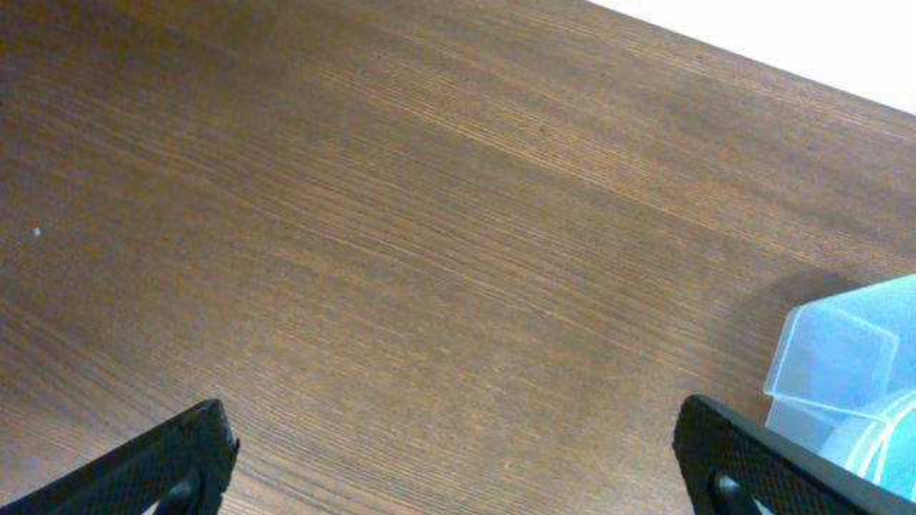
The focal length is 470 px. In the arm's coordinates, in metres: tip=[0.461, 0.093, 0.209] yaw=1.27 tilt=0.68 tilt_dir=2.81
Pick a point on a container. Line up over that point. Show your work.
Container: at (840, 379)
Spot straight below the gripper: (449, 384)
Error right in the picture ≈ 0.261 m
Error up in the picture ≈ 0.006 m
Picture right, in the arm's axes = (cos(yaw), sin(yaw)) = (cos(1.27), sin(1.27)) = (0.296, 0.955)
Picture up, in the arm's axes = (-sin(yaw), cos(yaw)) = (-0.955, 0.296)
Move = error right × picture right + error up × picture up = 0.261 × (0.296, 0.955) + 0.006 × (-0.955, 0.296) = (0.072, 0.251) m
Goal = tip + move = (0.461, 0.093) + (0.072, 0.251) = (0.533, 0.344) m
Length of the move = √(0.072² + 0.251²) = 0.261 m
Lined up already (within 0.02 m)? 0.261 ≥ 0.02, so no
